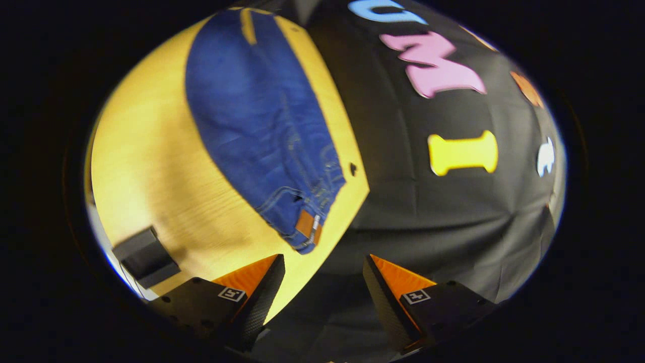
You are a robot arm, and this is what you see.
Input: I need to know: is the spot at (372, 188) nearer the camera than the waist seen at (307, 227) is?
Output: No.
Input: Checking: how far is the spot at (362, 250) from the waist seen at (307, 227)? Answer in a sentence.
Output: I get 58.4 cm.
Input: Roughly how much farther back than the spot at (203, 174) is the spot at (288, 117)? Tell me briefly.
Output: by 13.4 cm
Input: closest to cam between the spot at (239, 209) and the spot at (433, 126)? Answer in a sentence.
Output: The spot at (239, 209) is nearer the lens.
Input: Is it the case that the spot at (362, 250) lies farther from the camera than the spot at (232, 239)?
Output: Yes.
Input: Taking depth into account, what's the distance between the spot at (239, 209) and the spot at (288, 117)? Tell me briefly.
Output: Just about 21.4 cm.
